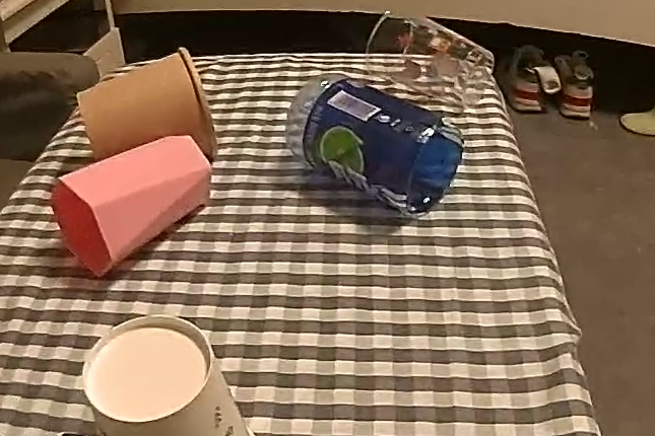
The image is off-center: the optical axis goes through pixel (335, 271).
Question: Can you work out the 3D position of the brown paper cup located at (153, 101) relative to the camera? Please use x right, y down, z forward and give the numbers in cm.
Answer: (-12.8, -12.0, 41.4)

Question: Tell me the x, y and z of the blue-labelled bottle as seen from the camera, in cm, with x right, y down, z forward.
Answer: (2.7, -8.3, 39.1)

